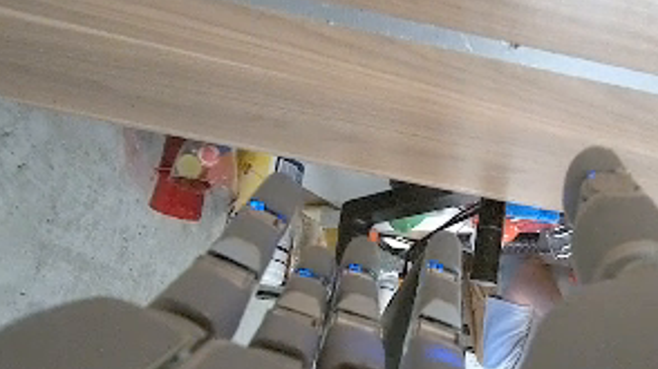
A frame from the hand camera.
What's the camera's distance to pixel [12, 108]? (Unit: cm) ~62.6 cm
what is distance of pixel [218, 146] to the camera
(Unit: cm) ~80.4 cm
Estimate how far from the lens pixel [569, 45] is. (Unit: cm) ~28.5 cm
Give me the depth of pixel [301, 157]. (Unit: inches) ~21.9 in
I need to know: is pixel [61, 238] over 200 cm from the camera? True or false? False
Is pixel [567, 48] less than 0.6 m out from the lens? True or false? True
